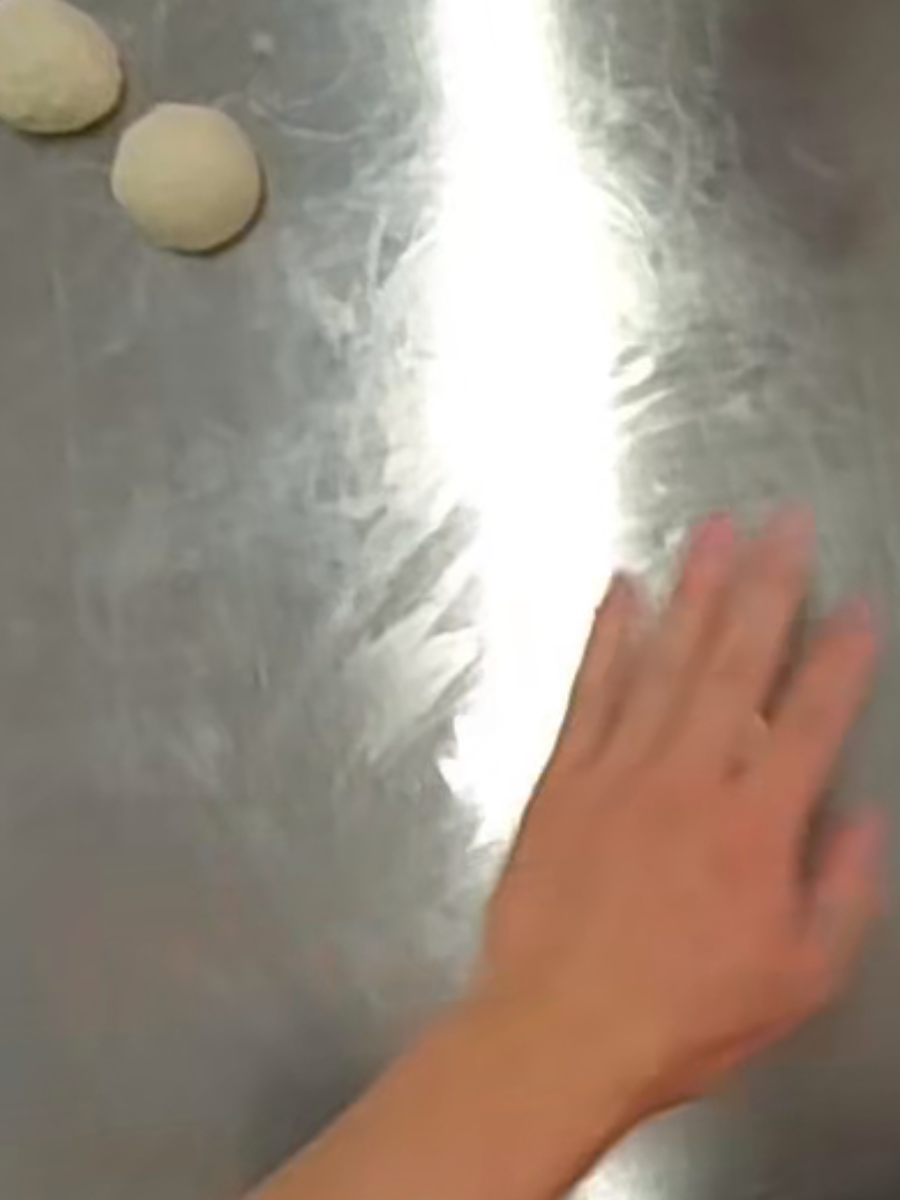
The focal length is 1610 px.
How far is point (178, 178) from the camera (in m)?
0.530
